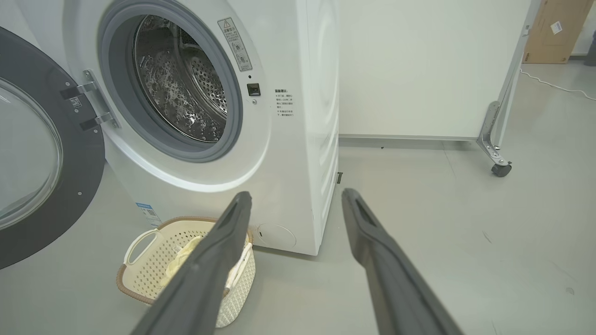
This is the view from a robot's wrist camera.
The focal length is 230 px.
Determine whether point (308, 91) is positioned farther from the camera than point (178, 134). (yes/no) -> No.
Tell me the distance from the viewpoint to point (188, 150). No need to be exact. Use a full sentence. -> In this image, the depth of point (188, 150) is roughly 55 cm.
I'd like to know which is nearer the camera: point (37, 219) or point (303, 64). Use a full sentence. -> Point (37, 219) and point (303, 64) differ in depth, and the closer of them is point (303, 64).
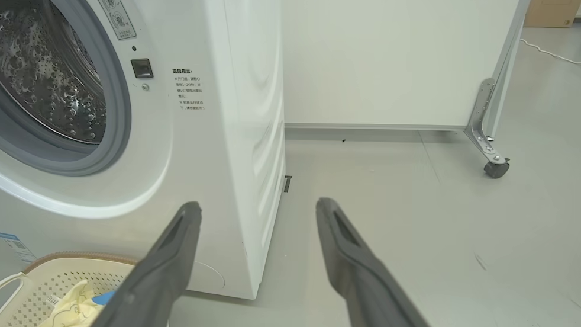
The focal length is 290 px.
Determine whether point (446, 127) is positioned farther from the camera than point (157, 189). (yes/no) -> Yes.
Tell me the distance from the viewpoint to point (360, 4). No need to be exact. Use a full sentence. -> In this image, the depth of point (360, 4) is roughly 82 cm.
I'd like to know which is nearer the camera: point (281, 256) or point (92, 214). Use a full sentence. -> Point (281, 256) and point (92, 214) differ in depth, and the closer of them is point (92, 214).
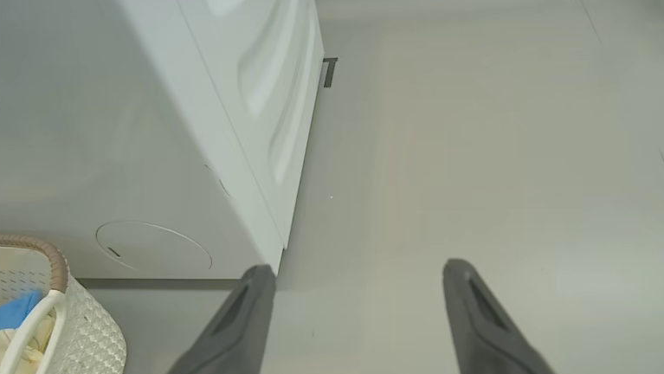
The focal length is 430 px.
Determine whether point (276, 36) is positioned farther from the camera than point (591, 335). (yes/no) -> Yes.
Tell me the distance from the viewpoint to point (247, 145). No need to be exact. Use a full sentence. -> In this image, the depth of point (247, 145) is roughly 37 cm.
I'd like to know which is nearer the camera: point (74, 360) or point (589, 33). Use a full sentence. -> Point (74, 360) and point (589, 33) differ in depth, and the closer of them is point (74, 360).
